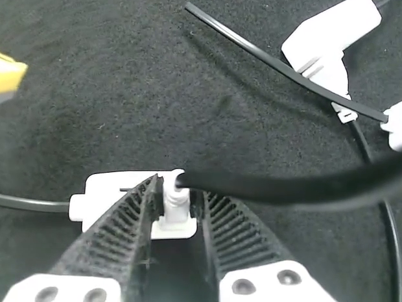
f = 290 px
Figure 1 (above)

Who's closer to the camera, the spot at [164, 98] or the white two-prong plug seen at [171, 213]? white two-prong plug seen at [171, 213]
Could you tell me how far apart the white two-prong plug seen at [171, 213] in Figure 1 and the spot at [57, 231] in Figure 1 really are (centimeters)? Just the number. 5.9
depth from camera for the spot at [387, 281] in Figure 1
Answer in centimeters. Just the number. 15.2
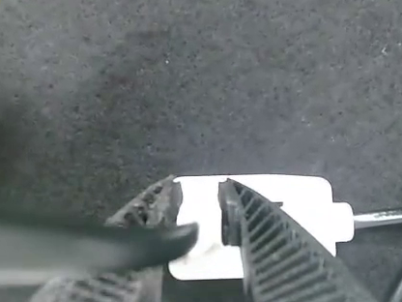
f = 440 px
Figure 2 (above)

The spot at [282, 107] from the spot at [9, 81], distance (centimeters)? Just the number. 9.2
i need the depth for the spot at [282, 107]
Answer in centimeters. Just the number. 14.8
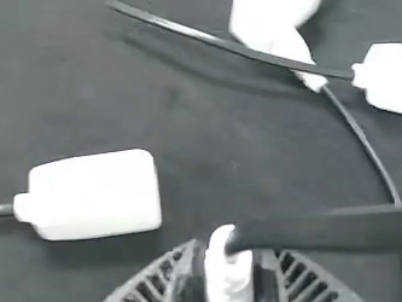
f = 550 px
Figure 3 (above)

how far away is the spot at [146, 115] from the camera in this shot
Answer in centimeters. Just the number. 26.2
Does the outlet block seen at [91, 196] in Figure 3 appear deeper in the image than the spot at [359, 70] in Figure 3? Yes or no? no
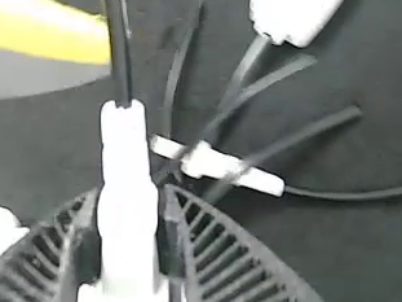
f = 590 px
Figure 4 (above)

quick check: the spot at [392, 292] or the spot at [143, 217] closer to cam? spot at [143, 217]
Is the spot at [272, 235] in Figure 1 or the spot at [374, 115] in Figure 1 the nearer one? spot at [272, 235] in Figure 1
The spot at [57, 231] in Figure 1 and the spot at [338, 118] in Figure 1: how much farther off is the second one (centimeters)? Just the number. 3.4
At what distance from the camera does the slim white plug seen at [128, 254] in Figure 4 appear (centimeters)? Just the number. 12.3
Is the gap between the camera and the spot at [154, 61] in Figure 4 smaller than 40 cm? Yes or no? yes
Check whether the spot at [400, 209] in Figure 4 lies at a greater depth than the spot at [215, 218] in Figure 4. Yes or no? yes
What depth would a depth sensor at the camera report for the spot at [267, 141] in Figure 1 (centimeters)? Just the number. 16.5
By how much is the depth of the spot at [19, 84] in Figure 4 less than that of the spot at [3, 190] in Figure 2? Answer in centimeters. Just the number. 3.6
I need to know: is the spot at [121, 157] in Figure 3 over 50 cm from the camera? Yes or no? no
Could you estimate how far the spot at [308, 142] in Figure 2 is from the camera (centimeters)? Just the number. 14.8
